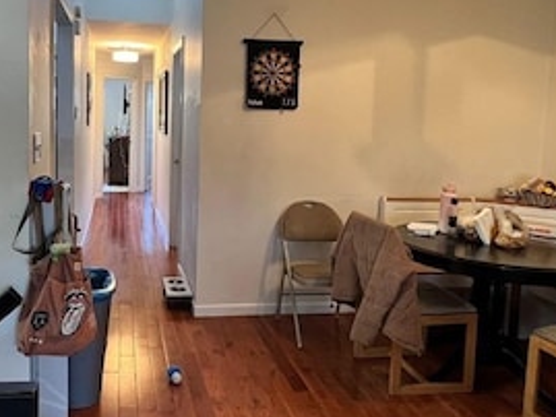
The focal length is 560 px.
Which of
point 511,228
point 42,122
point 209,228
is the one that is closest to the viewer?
point 42,122

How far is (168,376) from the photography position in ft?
9.71

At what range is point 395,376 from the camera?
305cm

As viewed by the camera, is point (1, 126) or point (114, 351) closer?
point (1, 126)

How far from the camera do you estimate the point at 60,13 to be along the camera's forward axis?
2.94 meters

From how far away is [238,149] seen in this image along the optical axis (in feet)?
12.4

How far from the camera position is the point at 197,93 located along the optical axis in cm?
382

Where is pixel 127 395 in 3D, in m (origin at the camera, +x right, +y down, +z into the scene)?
(-0.76, 0.90, 2.77)

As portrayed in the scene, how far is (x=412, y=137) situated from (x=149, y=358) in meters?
2.32

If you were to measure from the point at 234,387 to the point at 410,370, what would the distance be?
95 cm

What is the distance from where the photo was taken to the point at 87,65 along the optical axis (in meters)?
6.26

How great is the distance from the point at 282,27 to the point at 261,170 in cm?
97

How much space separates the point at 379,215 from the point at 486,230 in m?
1.02

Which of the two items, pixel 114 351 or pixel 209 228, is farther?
pixel 209 228

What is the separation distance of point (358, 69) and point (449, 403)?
2.12m

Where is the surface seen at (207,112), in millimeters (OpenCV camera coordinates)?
(-493, -659, 3685)

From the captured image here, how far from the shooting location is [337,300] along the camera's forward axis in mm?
3239

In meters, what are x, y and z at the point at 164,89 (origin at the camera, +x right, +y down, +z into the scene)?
(-1.45, -1.50, 6.72)

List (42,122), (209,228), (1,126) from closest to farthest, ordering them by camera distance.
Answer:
(1,126)
(42,122)
(209,228)

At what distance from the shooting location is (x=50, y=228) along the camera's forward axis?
213 centimetres

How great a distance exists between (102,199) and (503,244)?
7.03 meters

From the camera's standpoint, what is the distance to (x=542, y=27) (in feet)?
13.8

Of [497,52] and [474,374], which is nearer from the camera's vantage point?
[474,374]
